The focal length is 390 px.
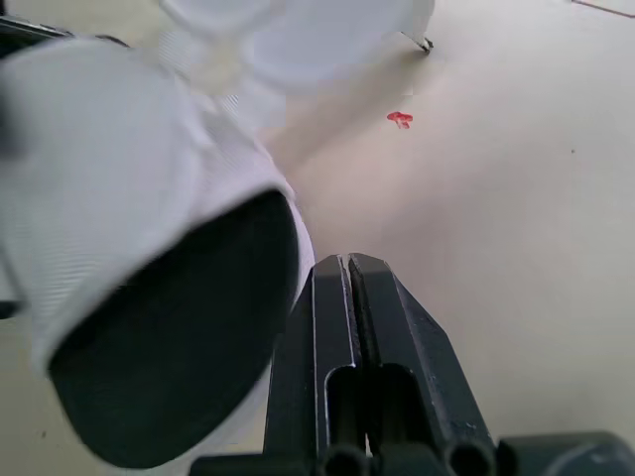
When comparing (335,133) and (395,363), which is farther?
(335,133)

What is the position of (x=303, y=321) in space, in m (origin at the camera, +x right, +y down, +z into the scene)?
(-0.003, 0.015, 0.070)

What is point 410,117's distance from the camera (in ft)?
0.555

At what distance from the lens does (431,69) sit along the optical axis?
181 mm

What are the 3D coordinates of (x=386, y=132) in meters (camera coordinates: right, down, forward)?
(0.029, -0.047, 0.167)

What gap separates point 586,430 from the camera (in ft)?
0.312

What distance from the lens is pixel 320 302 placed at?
0.072m

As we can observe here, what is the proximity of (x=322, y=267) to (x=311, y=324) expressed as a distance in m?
0.018

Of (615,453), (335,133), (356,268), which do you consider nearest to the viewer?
(615,453)

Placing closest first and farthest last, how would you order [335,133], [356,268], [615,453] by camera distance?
[615,453] → [356,268] → [335,133]

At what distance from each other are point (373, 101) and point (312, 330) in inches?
5.37

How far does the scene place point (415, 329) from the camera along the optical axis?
0.219ft

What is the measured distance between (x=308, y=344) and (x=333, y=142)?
11.9 centimetres

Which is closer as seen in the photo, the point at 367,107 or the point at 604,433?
the point at 604,433

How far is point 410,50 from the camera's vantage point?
0.187m

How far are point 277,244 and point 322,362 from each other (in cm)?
4.9

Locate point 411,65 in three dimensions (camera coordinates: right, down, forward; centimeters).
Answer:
(4.4, -8.3, 18.3)

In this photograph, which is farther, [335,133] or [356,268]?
[335,133]

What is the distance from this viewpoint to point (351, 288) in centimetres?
7.8

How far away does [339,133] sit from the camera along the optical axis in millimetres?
169

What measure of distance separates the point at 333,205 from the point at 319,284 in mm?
78

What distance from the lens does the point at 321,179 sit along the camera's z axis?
159 millimetres
